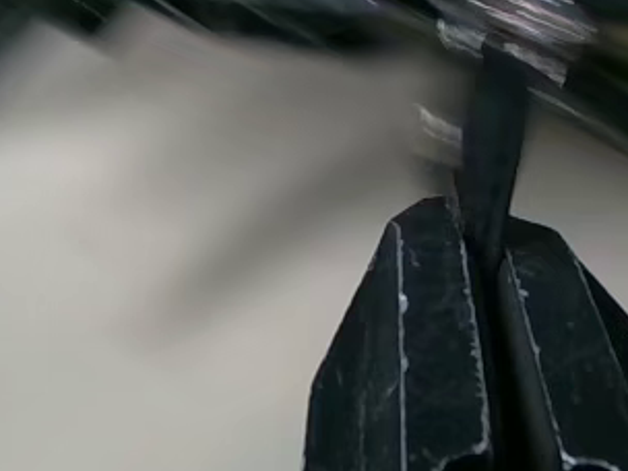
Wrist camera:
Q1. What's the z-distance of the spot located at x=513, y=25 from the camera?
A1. 9.3 centimetres

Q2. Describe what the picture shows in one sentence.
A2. A dark gripper with worn, pale edges points over a plain light surface, with blurry dark and shiny shapes along the top.

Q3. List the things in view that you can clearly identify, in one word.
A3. Gripper

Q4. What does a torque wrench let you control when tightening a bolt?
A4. How much torque is applied

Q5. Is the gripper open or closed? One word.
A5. Closed

